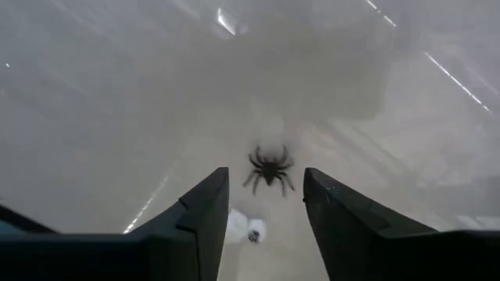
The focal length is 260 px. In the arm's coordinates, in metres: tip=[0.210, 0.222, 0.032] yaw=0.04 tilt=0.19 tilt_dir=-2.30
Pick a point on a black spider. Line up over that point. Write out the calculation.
Black spider: at (269, 170)
Where the gripper would land: (276, 146)
Offset right in the picture ≈ -0.003 m
Offset up in the picture ≈ -0.015 m
Picture right, in the arm's axes = (cos(yaw), sin(yaw)) = (cos(0.04), sin(0.04)) = (0.999, 0.040)
Picture up, in the arm's axes = (-sin(yaw), cos(yaw)) = (-0.040, 0.999)
Move = offset right × picture right + offset up × picture up = -0.003 × (0.999, 0.040) + (-0.015) × (-0.040, 0.999) = (-0.002, -0.015) m
Target = tip + move = (0.210, 0.222) + (-0.002, -0.015) = (0.208, 0.207) m
Length of the move = √((-0.002)² + (-0.015)²) = 0.015 m
Lined up before the move (within 0.02 m)? 0.015 < 0.02, so yes
